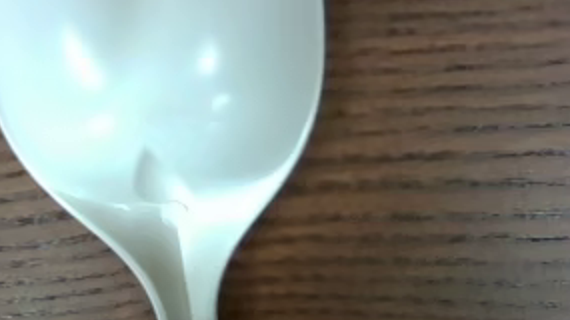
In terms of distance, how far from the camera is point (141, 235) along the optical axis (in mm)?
79

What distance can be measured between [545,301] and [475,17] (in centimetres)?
4.1

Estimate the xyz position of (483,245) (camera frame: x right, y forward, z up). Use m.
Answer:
(0.025, 0.086, -0.011)

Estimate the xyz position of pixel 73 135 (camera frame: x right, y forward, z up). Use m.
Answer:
(-0.025, 0.073, 0.003)

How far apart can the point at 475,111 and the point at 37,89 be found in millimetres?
50

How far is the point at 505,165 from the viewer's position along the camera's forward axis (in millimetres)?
81

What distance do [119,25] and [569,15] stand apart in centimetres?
4.8

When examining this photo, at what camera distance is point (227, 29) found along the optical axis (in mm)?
69

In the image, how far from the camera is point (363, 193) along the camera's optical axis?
0.268ft

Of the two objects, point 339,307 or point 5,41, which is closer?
point 5,41

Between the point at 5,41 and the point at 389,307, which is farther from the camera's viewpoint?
the point at 389,307

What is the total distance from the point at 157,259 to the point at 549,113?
50 mm

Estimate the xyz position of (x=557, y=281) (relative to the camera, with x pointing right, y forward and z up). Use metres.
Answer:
(0.035, 0.089, -0.016)

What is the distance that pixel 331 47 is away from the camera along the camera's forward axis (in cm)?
7.3

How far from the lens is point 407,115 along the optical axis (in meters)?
0.077

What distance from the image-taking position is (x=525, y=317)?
0.299 ft

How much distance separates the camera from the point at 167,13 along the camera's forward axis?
0.068 m

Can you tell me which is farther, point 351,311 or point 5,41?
point 351,311

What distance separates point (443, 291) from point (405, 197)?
0.015 m

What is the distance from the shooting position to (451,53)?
74 millimetres
